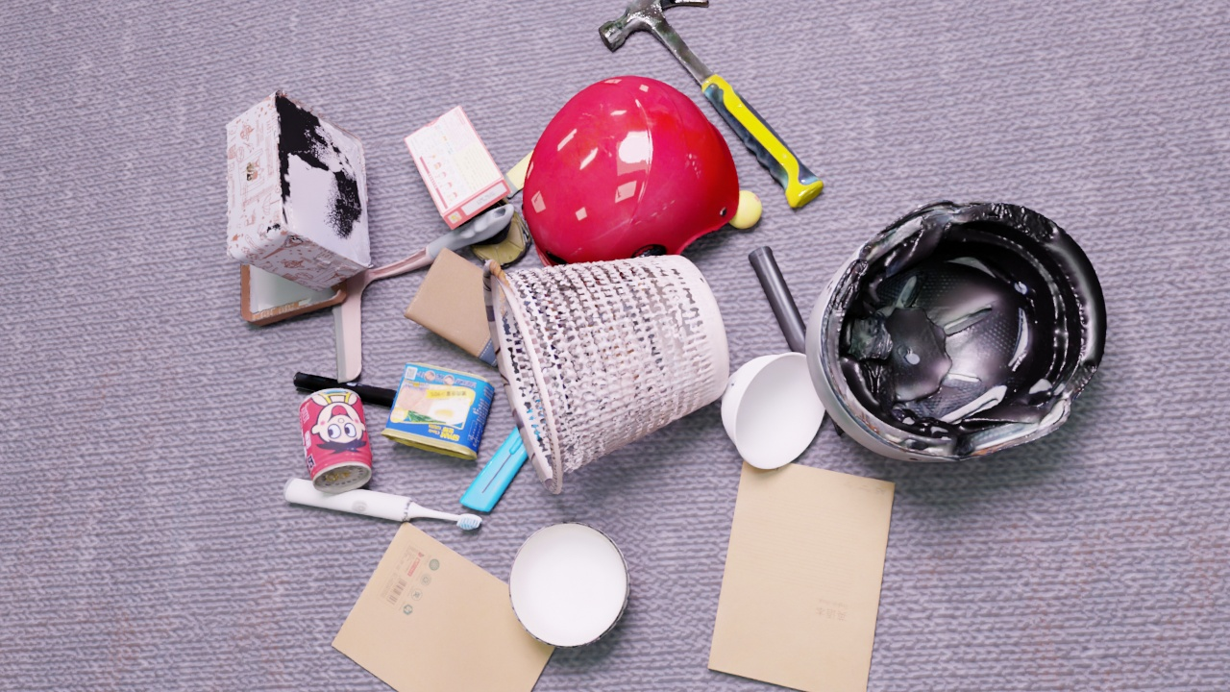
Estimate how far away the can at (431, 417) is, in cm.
93.8
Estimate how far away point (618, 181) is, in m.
0.847
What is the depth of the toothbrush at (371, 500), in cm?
93.6
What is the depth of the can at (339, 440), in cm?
93.3
